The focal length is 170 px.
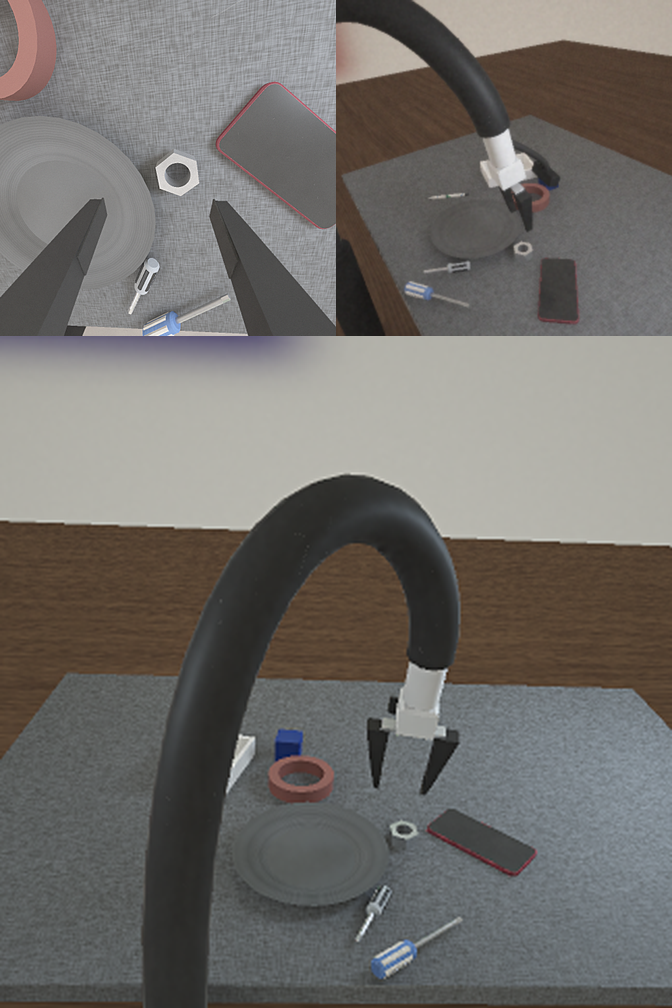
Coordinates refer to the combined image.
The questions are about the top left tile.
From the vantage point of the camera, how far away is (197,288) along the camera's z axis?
0.237m

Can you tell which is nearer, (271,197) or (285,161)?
(285,161)

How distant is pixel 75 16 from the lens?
0.148 m

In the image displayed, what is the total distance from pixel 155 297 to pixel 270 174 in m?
0.224

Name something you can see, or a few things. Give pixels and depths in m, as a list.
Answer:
- plate (51,187): 0.194 m
- screwdriver (144,280): 0.208 m
- phone (299,157): 0.171 m
- nut (182,182): 0.178 m

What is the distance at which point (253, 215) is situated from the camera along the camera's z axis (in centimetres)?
20.0

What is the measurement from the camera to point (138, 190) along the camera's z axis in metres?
0.179

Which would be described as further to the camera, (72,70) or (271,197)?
(271,197)

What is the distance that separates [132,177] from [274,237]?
0.175m

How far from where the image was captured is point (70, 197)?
0.647ft

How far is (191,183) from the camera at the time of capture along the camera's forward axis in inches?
6.66

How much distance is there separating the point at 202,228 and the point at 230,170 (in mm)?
76

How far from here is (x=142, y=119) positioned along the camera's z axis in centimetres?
17.2

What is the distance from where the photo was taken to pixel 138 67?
159 mm

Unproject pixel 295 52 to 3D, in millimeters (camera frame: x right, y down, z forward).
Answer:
(104, -95, 153)

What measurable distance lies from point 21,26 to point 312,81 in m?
0.243

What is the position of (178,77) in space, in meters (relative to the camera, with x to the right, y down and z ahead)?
(0.009, -0.082, 0.161)
